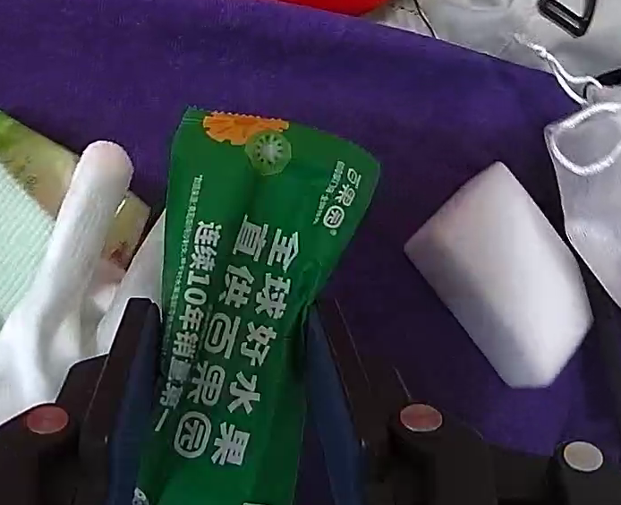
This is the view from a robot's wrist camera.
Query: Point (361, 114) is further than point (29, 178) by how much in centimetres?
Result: 9.0 cm
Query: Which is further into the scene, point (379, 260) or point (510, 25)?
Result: point (510, 25)
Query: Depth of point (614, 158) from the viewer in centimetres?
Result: 16.1 cm
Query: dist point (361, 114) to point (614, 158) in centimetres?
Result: 11.4 cm
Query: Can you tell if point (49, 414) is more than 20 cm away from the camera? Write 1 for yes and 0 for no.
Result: 0
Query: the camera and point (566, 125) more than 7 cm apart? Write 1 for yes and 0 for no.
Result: 1
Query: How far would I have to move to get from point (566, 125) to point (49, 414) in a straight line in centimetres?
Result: 16.6 cm
